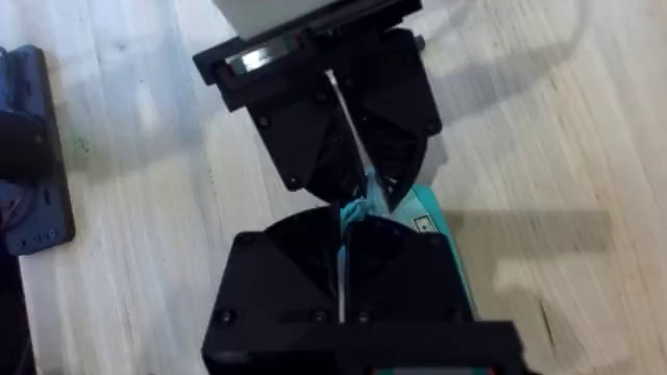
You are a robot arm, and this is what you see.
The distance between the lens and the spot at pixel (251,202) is 33 cm.
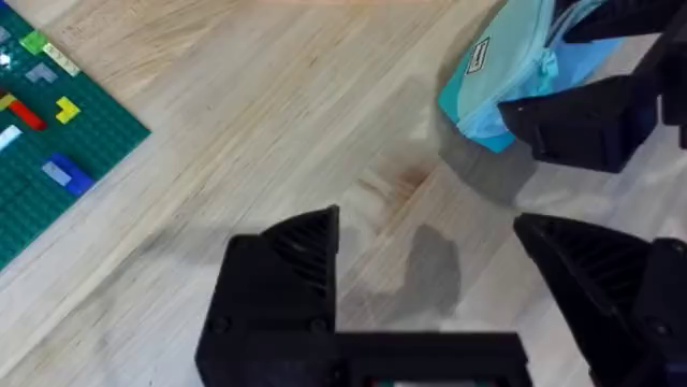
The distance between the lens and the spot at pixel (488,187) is 36 cm.
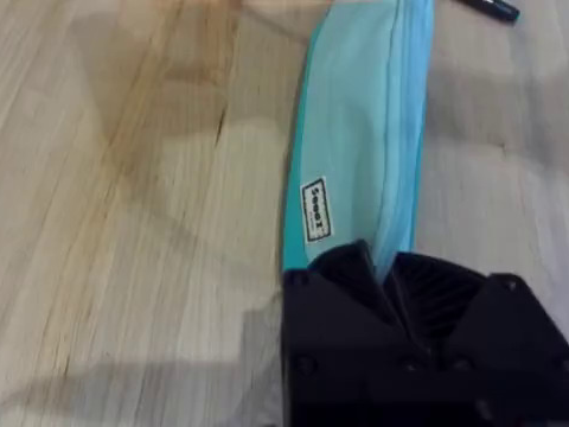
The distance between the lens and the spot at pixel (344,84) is 23 cm.
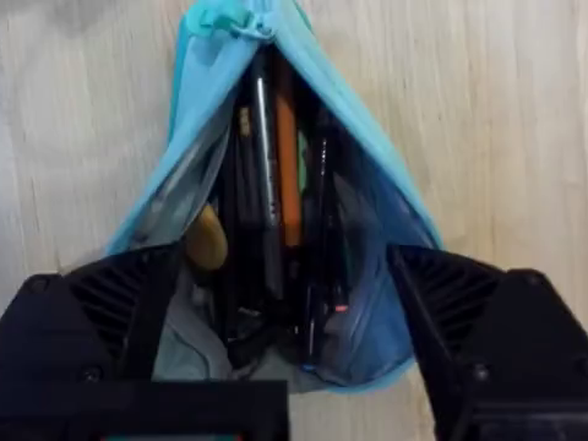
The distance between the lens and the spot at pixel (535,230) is 31 cm.
